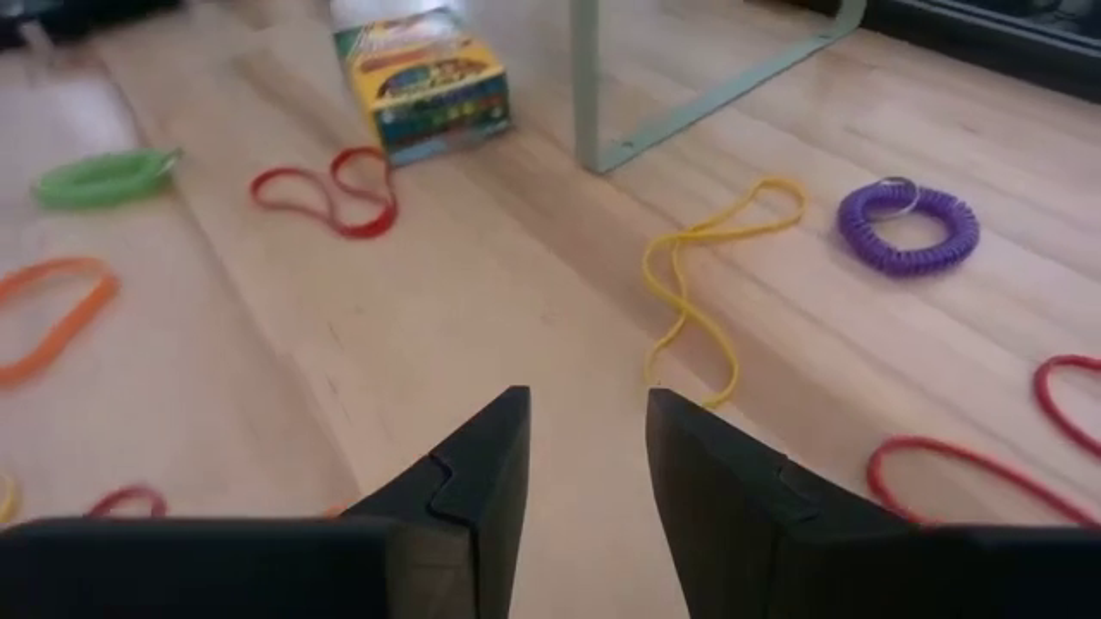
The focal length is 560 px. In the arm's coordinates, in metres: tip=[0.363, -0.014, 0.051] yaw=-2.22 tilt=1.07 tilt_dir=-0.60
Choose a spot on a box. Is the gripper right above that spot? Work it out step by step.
Box: at (425, 71)
Spot straight below the gripper: (602, 530)
Offset right in the image ~ -0.077 m
Offset up in the image ~ 0.227 m
Image right, in the arm's axes = (cos(yaw), sin(yaw)) = (cos(-2.22), sin(-2.22)) = (-0.605, -0.797)
Image up, in the arm's axes = (-sin(yaw), cos(yaw)) = (0.797, -0.605)
Move = offset right * image right + offset up * image up = -0.077 * (-0.605, -0.797) + 0.227 * (0.797, -0.605) = (0.228, -0.076) m
Target = tip + move = (0.363, -0.014) + (0.228, -0.076) = (0.591, -0.090) m
Distance to move = sqrt(0.228**2 + (-0.076)**2) = 0.240 m
Lined up (within 0.02 m)? 0.240 >= 0.02, so no
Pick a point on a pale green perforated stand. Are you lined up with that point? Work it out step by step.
Pale green perforated stand: at (602, 157)
Spot straight below the gripper: (602, 530)
Offset right in the image ~ 0.012 m
Offset up in the image ~ 0.179 m
Image right, in the arm's axes = (cos(yaw), sin(yaw)) = (cos(-2.22), sin(-2.22)) = (-0.605, -0.797)
Image up, in the arm's axes = (-sin(yaw), cos(yaw)) = (0.797, -0.605)
Move = offset right * image right + offset up * image up = 0.012 * (-0.605, -0.797) + 0.179 * (0.797, -0.605) = (0.135, -0.118) m
Target = tip + move = (0.363, -0.014) + (0.135, -0.118) = (0.498, -0.132) m
Distance to move = sqrt(0.135**2 + (-0.118)**2) = 0.179 m
Lined up (within 0.02 m)? 0.179 >= 0.02, so no
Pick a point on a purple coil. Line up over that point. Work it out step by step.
Purple coil: at (888, 195)
Spot straight below the gripper: (602, 530)
Offset right in the image ~ 0.129 m
Offset up in the image ~ 0.133 m
Image right, in the arm's axes = (cos(yaw), sin(yaw)) = (cos(-2.22), sin(-2.22)) = (-0.605, -0.797)
Image up, in the arm's axes = (-sin(yaw), cos(yaw)) = (0.797, -0.605)
Move = offset right * image right + offset up * image up = 0.129 * (-0.605, -0.797) + 0.133 * (0.797, -0.605) = (0.028, -0.183) m
Target = tip + move = (0.363, -0.014) + (0.028, -0.183) = (0.391, -0.197) m
Distance to move = sqrt(0.028**2 + (-0.183)**2) = 0.185 m
Lined up to begin with (within 0.02 m)? 0.185 >= 0.02, so no
